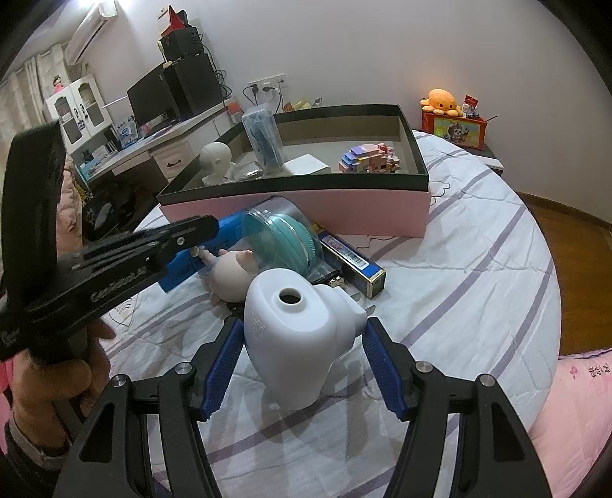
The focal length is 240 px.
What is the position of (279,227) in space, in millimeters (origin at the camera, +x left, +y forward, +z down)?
(15, 162, -25)

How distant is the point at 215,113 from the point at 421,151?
1.243 m

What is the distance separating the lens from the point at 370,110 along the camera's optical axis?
294mm

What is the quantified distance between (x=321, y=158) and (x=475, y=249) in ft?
0.753

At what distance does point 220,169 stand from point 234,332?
0.781 feet

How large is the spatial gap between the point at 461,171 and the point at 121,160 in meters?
1.708

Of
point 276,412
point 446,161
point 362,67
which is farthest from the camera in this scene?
point 362,67

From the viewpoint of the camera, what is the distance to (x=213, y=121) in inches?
41.88

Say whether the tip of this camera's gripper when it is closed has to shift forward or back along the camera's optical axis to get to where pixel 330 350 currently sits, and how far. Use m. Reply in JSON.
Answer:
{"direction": "back", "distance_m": 0.047}

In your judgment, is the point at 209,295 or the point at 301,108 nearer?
the point at 209,295

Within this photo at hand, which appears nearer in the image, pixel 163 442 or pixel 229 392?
pixel 163 442

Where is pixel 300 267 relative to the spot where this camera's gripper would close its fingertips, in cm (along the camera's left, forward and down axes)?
(0.2, 3.4, -3.4)

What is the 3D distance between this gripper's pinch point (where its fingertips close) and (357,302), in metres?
0.048

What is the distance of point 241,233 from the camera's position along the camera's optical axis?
0.187 metres

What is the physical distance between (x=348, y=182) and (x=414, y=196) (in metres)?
0.051

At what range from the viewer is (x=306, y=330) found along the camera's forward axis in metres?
0.077

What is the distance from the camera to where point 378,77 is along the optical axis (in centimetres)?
89.6

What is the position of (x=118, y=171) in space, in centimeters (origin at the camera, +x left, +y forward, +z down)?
(126.5, 116.8, -63.0)

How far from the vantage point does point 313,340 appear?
76 millimetres

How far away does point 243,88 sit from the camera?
1.121m

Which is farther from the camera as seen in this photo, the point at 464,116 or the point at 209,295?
the point at 464,116

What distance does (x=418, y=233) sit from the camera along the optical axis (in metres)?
0.178

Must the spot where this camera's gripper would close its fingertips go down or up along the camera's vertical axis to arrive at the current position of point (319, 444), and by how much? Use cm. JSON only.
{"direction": "down", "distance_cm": 6.3}

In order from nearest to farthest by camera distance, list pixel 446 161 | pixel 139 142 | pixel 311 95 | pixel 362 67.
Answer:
pixel 446 161, pixel 362 67, pixel 311 95, pixel 139 142

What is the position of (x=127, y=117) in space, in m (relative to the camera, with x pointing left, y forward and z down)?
(1.565, 1.376, -1.303)

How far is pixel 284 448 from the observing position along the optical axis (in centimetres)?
10.2

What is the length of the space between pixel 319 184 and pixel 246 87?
1.413m
